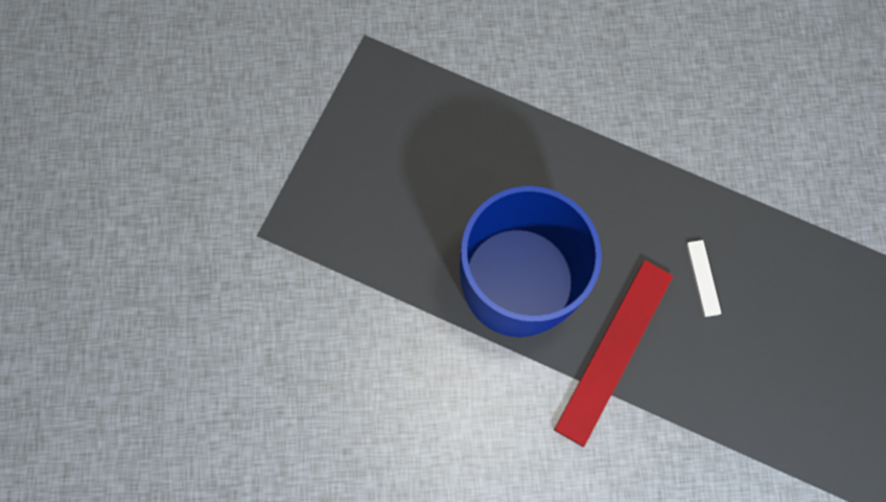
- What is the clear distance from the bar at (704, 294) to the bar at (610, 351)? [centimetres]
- About 2.1 cm
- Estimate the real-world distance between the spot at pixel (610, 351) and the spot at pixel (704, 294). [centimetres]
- About 9.9 cm
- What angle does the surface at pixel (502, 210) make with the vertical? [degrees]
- About 2 deg
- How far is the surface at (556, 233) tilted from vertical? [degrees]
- About 5 deg
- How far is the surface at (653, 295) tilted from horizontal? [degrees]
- About 0 deg
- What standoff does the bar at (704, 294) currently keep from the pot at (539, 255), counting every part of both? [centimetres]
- About 10.4 cm
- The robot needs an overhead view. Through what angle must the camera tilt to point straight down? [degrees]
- About 16 deg
